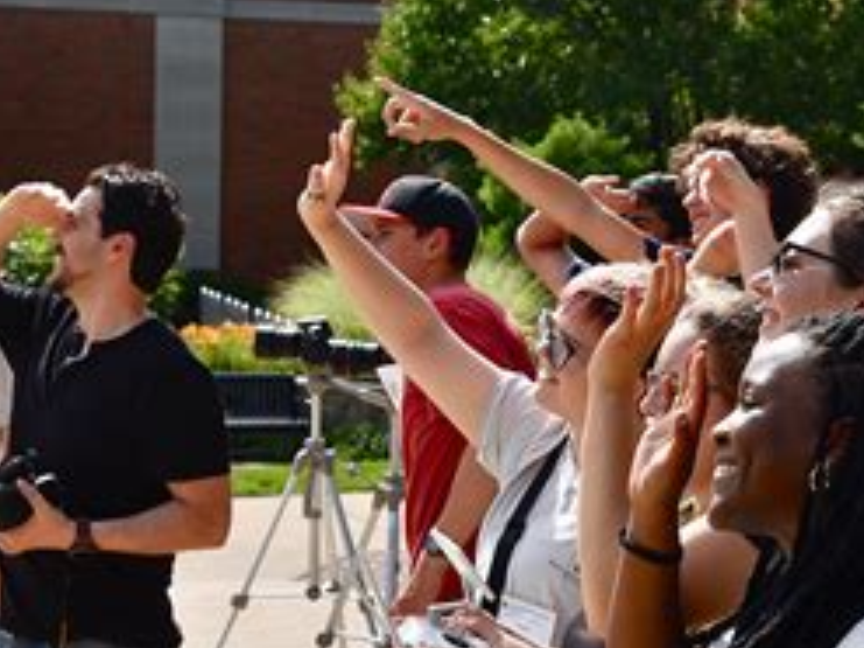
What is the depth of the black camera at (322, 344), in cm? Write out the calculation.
Endpoints: (255, 331), (392, 360)
Real span: about 35.2 cm
Span in the image = sqrt((392 - 255)^2 + (360 - 331)^2) = 140 px
Focal length: about 2320 px
Distance = focal length * real span / span in the image = 2320 * 35.2 / 140 = 583.3 cm
